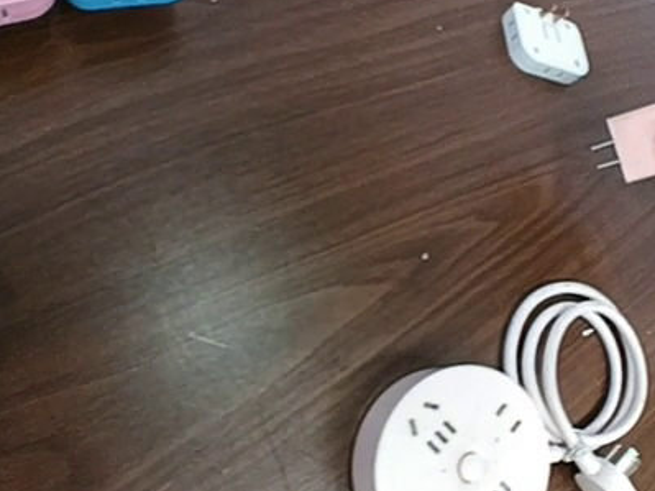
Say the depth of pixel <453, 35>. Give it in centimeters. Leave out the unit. 35.2
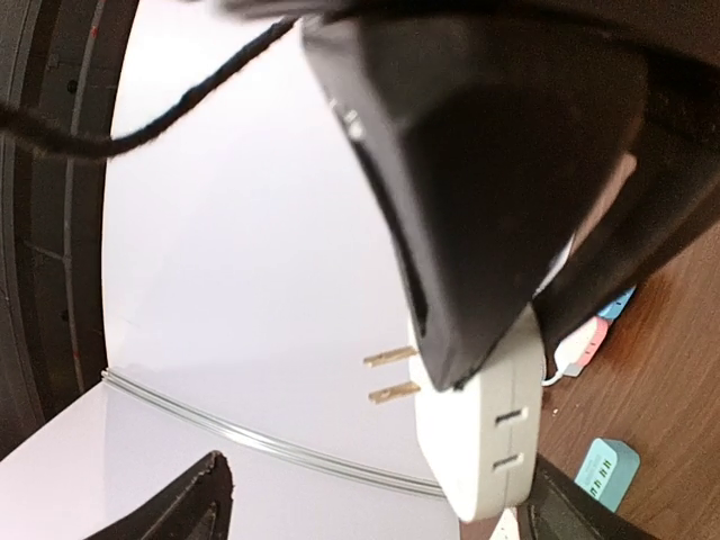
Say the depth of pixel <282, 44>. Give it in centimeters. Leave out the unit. 56.9
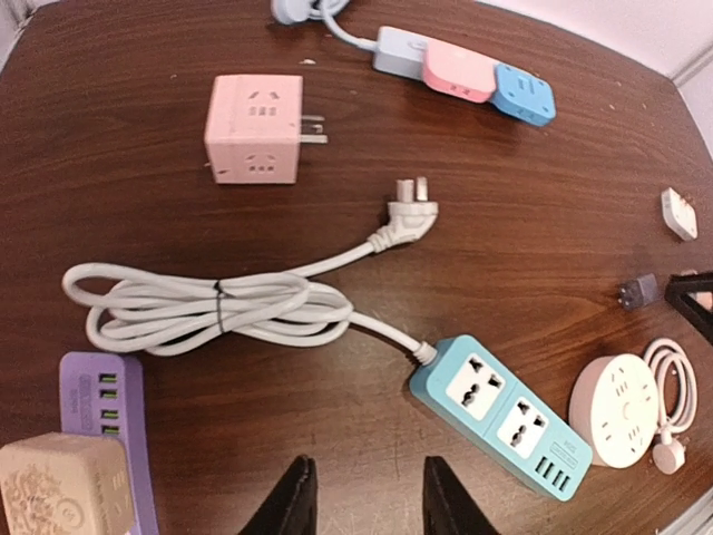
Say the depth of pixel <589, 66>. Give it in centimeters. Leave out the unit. 43.0
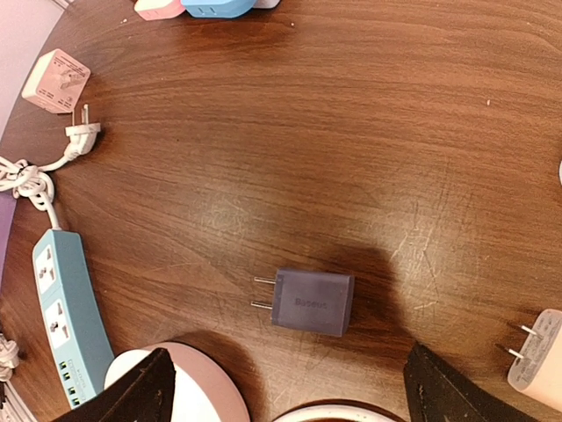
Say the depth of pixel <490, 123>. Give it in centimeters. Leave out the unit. 13.8
